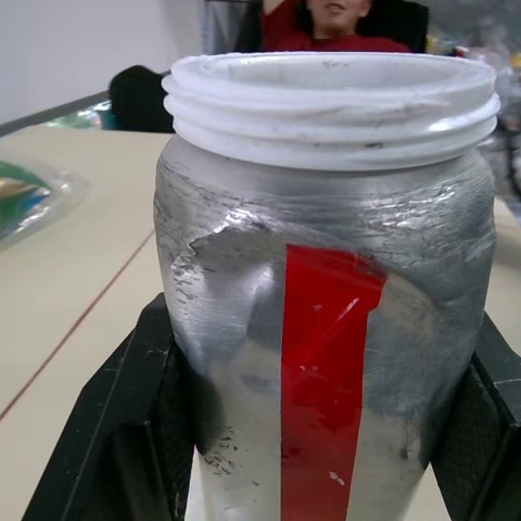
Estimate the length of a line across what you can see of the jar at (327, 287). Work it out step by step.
Real size ≈ 4.7 cm
Edge pixels: (164, 287), (486, 287)
Size in pixels = 486 − 164 = 322 px
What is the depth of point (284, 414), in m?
0.06
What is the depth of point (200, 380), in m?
0.07
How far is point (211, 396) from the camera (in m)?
0.07
